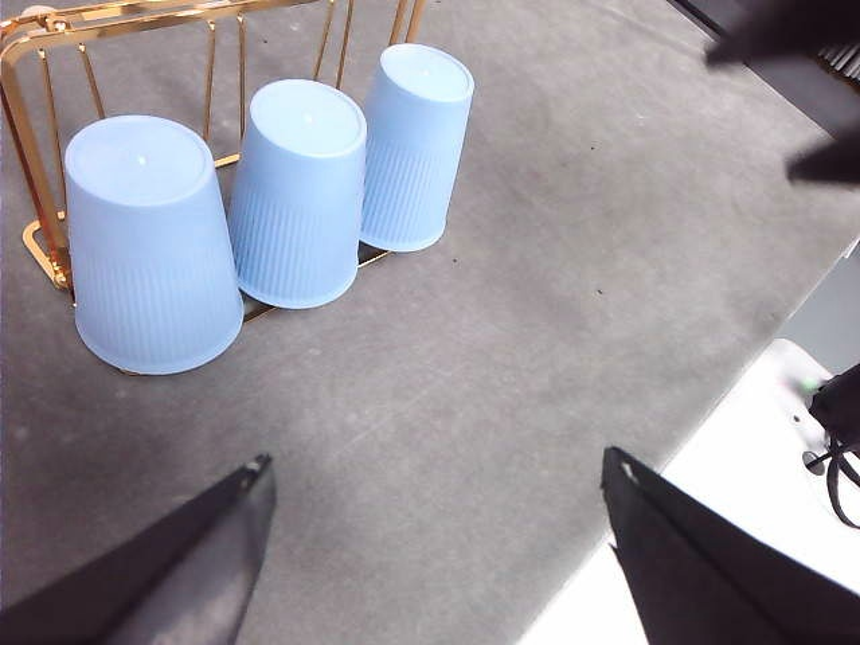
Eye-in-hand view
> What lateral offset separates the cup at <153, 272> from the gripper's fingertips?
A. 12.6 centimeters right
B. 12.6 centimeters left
B. 12.6 centimeters left
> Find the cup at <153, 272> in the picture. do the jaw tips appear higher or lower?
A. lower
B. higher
A. lower
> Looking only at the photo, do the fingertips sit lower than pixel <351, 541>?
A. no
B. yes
A. no
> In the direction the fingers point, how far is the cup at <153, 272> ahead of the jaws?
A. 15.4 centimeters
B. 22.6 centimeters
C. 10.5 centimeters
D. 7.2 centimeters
A. 15.4 centimeters
